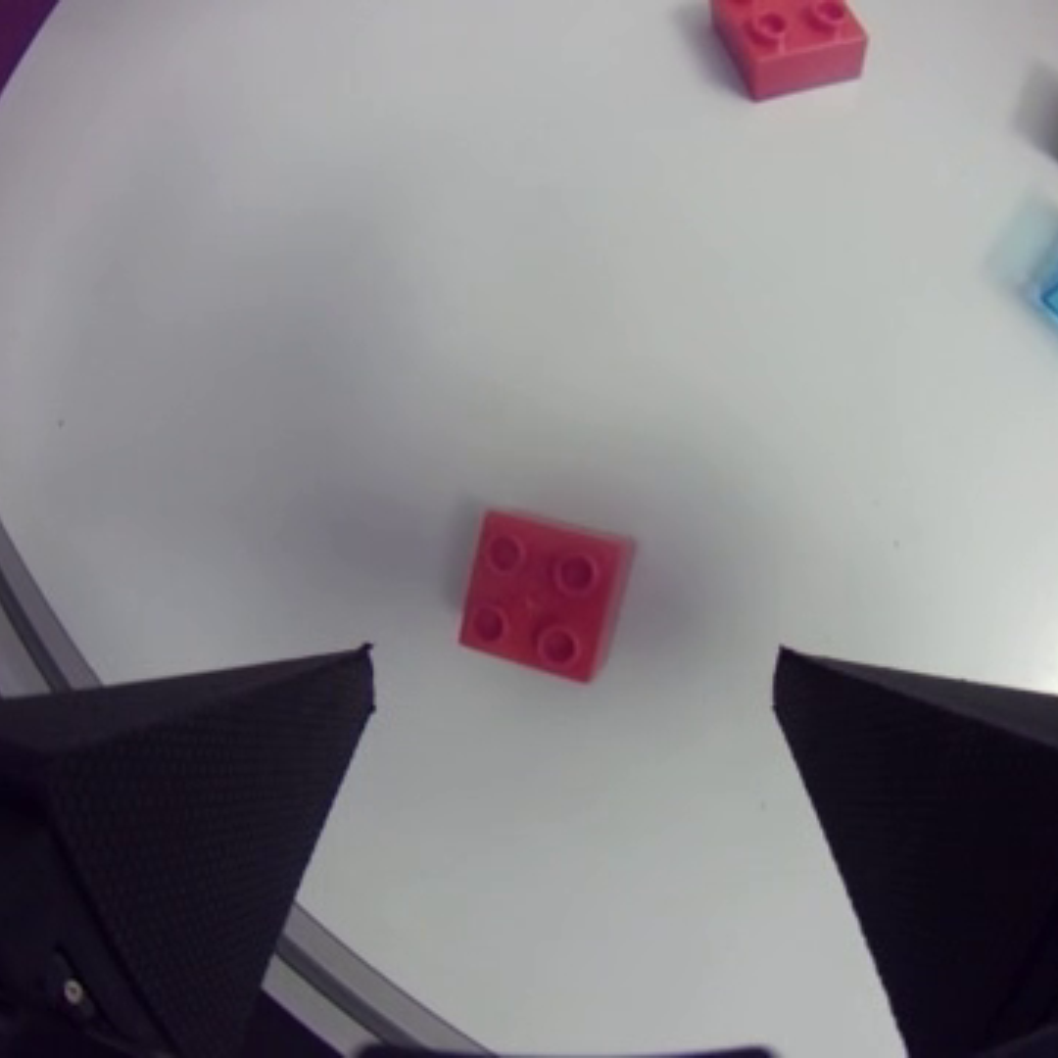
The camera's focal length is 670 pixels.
the red brick real width: 3.3 centimeters
